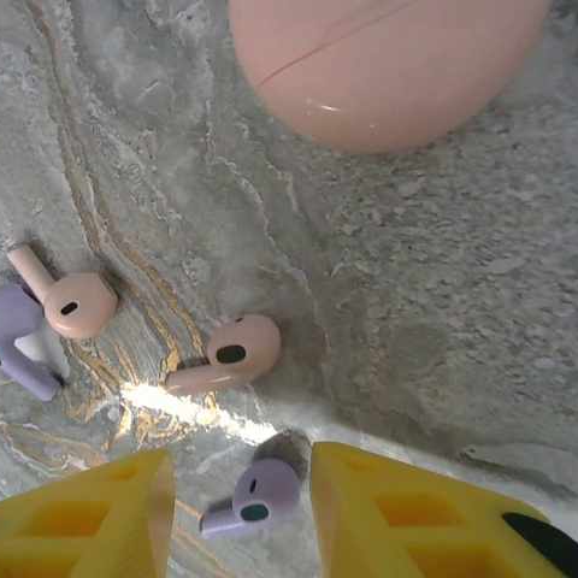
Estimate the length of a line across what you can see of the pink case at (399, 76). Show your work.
Real span ≈ 4.2 cm
Edge pixels: (246, 76), (512, 76)
Span in pixels = 512 − 246 = 266 px
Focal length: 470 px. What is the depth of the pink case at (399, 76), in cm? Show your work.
Distance = focal length × real span ÷ span in pixels = 470 × 4.2 ÷ 266 = 7.4 cm
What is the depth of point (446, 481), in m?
0.072
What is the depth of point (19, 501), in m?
0.070
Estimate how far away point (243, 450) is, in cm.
11.5
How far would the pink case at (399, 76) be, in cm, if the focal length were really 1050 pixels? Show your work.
Distance = focal length × real span ÷ span in pixels = 1050 × 4.2 ÷ 266 = 16.6 cm
